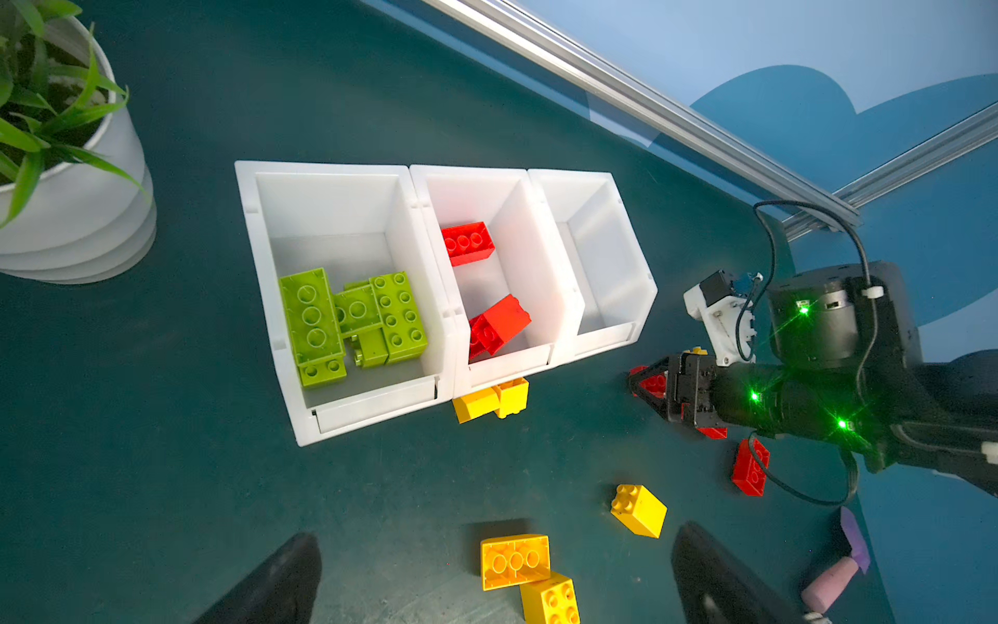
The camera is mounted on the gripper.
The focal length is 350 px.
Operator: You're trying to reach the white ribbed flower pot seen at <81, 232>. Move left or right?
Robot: left
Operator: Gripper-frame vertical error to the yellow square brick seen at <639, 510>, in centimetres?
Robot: down: 20.9 cm
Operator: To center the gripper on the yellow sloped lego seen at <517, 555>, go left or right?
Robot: right
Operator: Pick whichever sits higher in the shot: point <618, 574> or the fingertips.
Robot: the fingertips
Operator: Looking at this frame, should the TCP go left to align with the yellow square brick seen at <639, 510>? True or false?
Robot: false
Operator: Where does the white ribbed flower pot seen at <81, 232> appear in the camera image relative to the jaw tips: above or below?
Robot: above
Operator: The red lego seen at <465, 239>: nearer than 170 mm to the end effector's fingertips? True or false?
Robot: false
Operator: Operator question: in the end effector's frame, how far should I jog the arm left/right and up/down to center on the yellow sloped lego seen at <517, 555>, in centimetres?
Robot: right: 2.5 cm, down: 20.0 cm
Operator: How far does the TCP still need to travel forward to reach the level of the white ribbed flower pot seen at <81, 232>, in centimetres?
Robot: 13.8 cm
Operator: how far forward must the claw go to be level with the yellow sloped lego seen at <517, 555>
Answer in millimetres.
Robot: 130 mm
